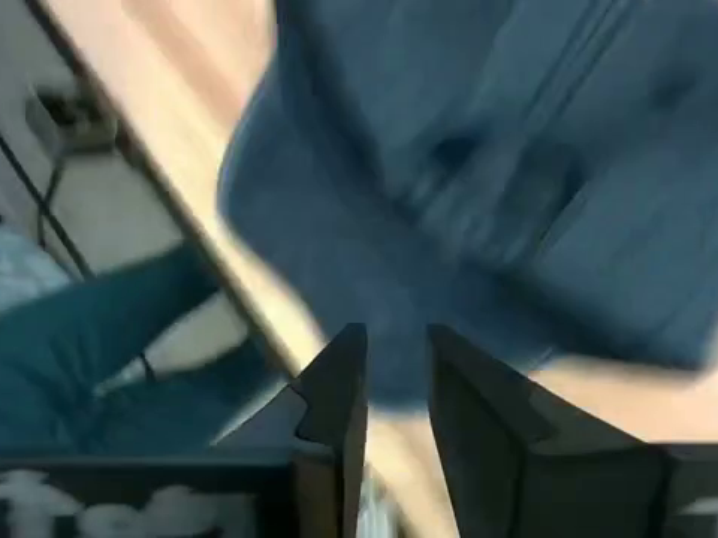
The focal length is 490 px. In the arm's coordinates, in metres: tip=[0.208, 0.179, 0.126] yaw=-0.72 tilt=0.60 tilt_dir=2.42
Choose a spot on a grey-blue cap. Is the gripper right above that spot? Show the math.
Grey-blue cap: pixel (510, 178)
Going straight down, the gripper lands at: (551, 230)
Offset right in the image ≈ -0.021 m
Offset up in the image ≈ 0.019 m
Image right, in the arm's axes = (cos(yaw), sin(yaw)) = (cos(-0.72), sin(-0.72)) = (0.752, -0.659)
Image up, in the arm's axes = (-sin(yaw), cos(yaw)) = (0.659, 0.752)
Move = offset right × image right + offset up × image up = -0.021 × (0.752, -0.659) + 0.019 × (0.659, 0.752) = (-0.003, 0.028) m
Goal = tip + move = (0.208, 0.179) + (-0.003, 0.028) = (0.205, 0.207) m
Distance to move = √((-0.003)² + 0.028²) = 0.028 m
Lined up (within 0.02 m)? 0.028 ≥ 0.02, so no
